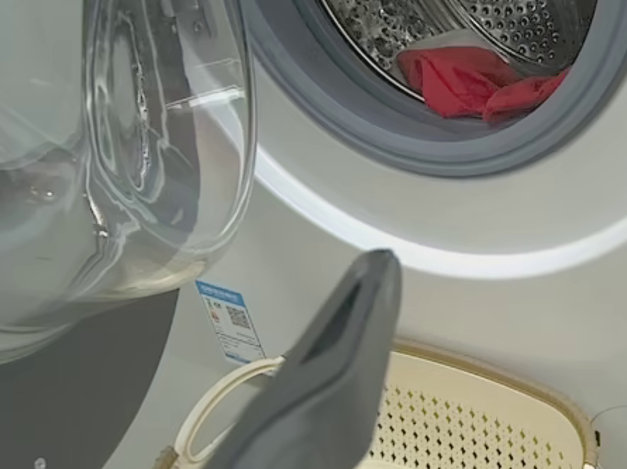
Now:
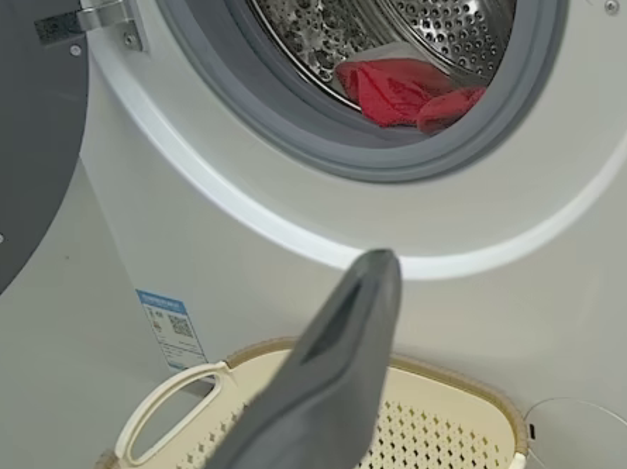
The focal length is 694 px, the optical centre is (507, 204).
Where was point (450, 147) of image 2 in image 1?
[521, 140]
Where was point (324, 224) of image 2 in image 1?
[385, 218]
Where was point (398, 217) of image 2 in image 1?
[463, 213]
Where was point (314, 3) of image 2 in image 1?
out of view
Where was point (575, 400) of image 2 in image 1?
out of view
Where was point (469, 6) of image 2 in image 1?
out of view
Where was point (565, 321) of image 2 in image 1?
out of view
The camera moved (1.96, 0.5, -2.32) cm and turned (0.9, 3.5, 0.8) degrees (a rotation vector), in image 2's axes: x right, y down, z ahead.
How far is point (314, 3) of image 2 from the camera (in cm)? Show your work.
Match in image 1: out of view, so can't triangulate
Depth ~ 71.4 cm
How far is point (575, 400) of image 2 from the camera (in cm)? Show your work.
Match in image 1: out of view, so can't triangulate
Depth ~ 50.5 cm
